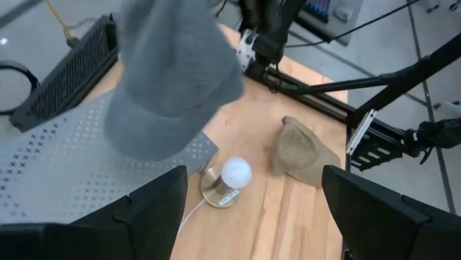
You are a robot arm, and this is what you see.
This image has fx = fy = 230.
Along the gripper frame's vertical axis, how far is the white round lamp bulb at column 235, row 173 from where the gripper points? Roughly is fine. 6 inches down.
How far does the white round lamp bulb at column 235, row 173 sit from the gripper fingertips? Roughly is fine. Roughly 13 inches.
